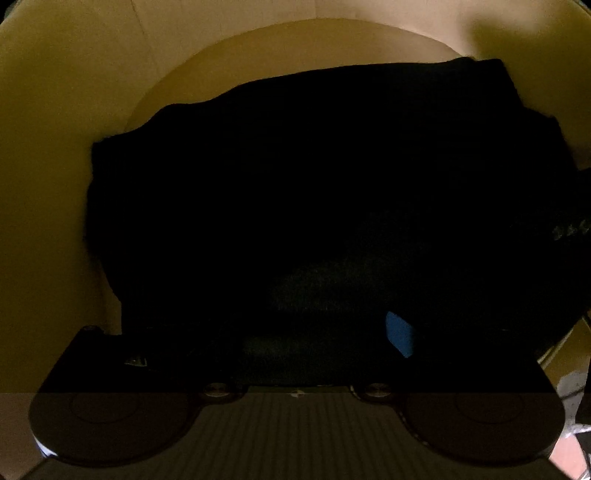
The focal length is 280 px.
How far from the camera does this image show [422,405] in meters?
0.049

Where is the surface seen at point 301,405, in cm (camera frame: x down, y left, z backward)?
(3.4, -0.1, -5.3)

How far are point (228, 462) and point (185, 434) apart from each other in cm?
1.2

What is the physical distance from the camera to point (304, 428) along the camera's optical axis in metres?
0.046

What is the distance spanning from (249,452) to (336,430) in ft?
0.056

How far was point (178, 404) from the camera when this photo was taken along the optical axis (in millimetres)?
51

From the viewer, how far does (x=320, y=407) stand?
0.052m

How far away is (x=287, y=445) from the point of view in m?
0.041

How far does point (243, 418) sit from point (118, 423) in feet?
0.092

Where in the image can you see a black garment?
(314, 177)

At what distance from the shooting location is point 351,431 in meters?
0.044

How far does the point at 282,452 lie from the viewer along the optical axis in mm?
40

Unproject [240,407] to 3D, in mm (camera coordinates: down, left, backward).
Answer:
(35, 12, -52)

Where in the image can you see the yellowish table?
(44, 184)

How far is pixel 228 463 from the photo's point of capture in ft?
0.118

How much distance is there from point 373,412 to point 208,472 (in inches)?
1.38
